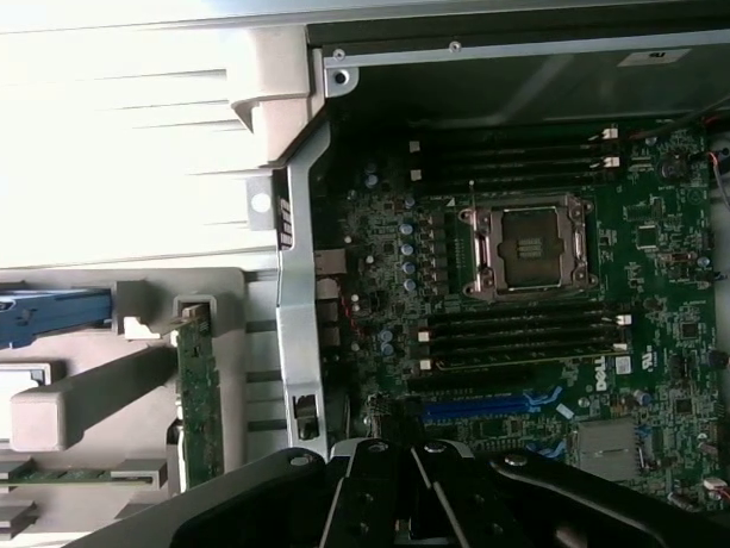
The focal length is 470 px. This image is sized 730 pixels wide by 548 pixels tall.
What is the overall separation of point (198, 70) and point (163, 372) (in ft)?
0.774

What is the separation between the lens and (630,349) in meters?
0.353

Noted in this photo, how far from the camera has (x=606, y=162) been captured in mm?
335

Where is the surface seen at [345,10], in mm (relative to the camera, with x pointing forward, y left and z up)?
(362, 15, 204)

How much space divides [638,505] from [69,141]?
42.7 centimetres

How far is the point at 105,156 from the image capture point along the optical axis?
0.368m

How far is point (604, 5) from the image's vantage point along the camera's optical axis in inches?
8.08

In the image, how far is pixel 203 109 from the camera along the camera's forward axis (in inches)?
14.43

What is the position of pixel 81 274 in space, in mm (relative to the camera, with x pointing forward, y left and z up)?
(365, 221, -1)

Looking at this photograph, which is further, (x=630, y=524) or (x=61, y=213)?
(x=61, y=213)

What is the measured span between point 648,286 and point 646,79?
0.513ft

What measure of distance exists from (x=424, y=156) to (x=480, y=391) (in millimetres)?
180

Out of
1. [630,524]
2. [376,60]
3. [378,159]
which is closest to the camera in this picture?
[630,524]

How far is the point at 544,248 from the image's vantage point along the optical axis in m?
0.348

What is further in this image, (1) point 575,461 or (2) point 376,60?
(1) point 575,461

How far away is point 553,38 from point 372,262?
0.624ft

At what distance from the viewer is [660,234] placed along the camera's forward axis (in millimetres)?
352

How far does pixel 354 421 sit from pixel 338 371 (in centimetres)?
4.1

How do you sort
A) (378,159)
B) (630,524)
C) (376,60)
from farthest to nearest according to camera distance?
(378,159) > (376,60) > (630,524)

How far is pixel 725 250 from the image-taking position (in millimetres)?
361

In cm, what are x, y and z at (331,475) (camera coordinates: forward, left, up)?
(10.3, 0.7, -4.5)

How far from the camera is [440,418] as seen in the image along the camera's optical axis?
1.152ft
